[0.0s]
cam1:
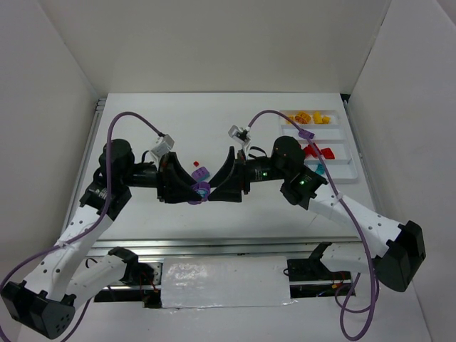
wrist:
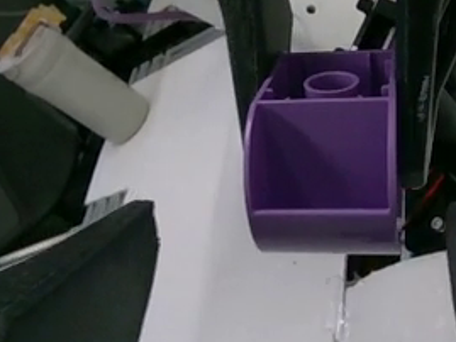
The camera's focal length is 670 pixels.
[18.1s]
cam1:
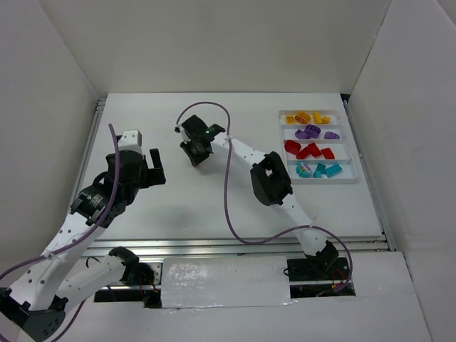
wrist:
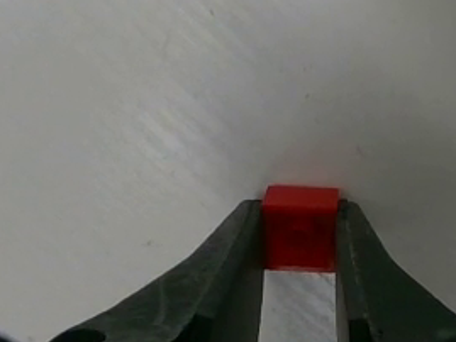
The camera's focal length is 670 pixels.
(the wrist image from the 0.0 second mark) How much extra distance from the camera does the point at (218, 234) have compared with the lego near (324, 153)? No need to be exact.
about 567 mm
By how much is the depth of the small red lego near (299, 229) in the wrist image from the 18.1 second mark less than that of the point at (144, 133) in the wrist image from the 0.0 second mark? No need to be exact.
797 mm
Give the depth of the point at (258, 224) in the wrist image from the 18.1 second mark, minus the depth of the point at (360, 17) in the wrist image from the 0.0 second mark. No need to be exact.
-325 mm
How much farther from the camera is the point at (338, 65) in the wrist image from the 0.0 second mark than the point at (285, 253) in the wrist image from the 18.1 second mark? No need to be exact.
28 mm
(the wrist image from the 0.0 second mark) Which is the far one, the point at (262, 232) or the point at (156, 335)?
the point at (156, 335)
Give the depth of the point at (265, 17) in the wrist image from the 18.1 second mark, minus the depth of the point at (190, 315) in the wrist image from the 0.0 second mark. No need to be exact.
-549 mm
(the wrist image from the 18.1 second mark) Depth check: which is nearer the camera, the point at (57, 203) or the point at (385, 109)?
the point at (385, 109)
